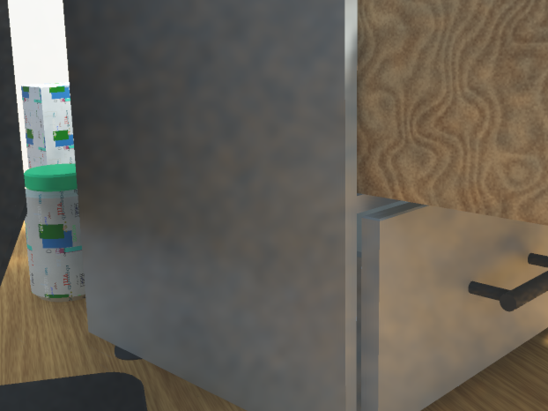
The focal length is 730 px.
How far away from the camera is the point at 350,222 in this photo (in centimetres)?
38.6

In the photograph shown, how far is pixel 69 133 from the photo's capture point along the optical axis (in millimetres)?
796

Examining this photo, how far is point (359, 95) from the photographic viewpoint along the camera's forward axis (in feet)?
1.25

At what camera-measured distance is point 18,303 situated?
0.67 meters

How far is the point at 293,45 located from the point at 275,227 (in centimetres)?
10.4

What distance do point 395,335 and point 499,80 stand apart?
15.7 cm

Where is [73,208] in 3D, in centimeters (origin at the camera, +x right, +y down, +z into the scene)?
(-17.8, 0.3, 65.2)

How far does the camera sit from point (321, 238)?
1.303 feet

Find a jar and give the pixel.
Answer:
(54, 233)

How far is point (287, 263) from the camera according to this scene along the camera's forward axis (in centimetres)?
41.9

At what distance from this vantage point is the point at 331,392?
412 mm

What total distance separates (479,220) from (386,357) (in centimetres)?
11.3

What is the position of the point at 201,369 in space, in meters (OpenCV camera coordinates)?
(-0.049, 0.111, 0.497)

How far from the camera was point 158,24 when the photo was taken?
46.5 cm

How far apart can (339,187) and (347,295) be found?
59 mm
